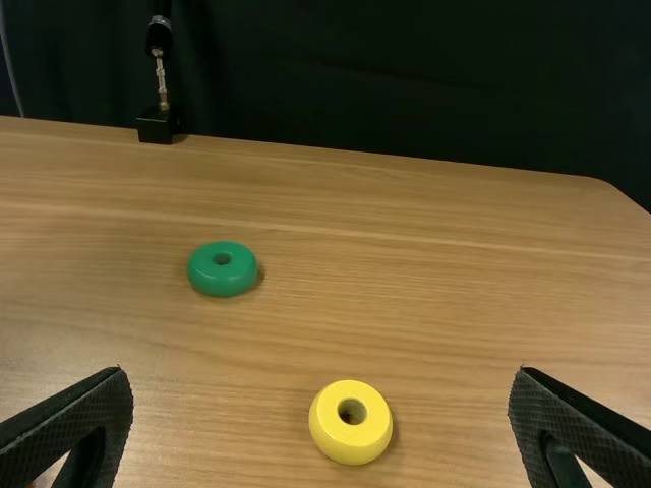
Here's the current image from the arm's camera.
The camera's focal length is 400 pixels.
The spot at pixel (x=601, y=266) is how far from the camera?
about 415 millimeters
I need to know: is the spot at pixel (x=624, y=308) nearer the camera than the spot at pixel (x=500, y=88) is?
yep
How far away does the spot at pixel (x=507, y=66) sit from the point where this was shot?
about 624 millimeters
